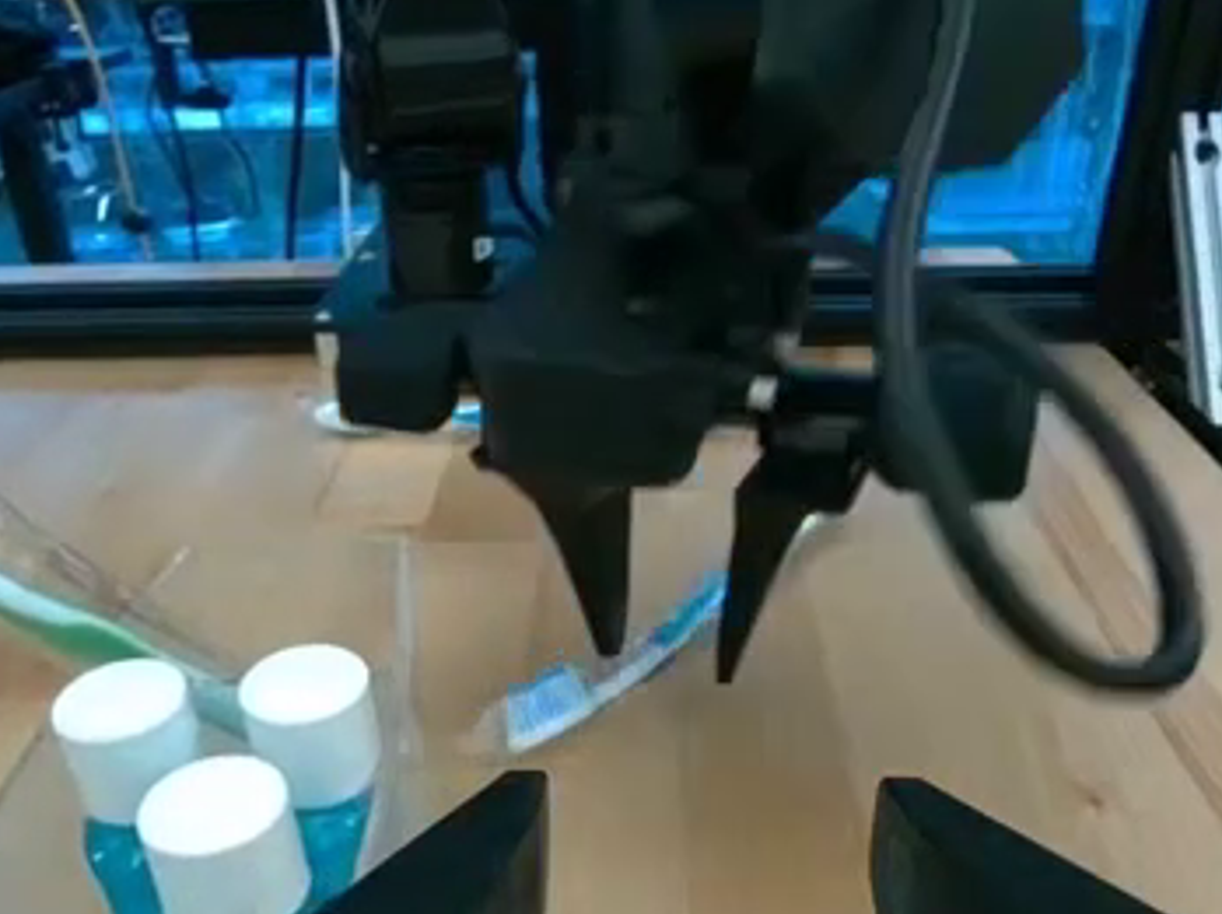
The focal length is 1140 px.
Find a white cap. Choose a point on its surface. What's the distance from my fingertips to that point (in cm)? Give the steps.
Where the fingertips would meet: at (707, 822), depth ≈ 11.0 cm
White cap: at (222, 838), depth ≈ 16.7 cm
Ahead = object depth - fingertip depth = 16.7 - 11.0 = 5.7 cm
Right of the fingertips ≈ -6.6 cm
Down from the fingertips ≈ 1.2 cm
Straight-line distance = √(ahead² + right² + down²) = √(5.7² + (-6.6)² + 1.2²) = 8.8 cm
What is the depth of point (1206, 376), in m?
0.51
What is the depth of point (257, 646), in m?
0.38
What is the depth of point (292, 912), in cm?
17.8
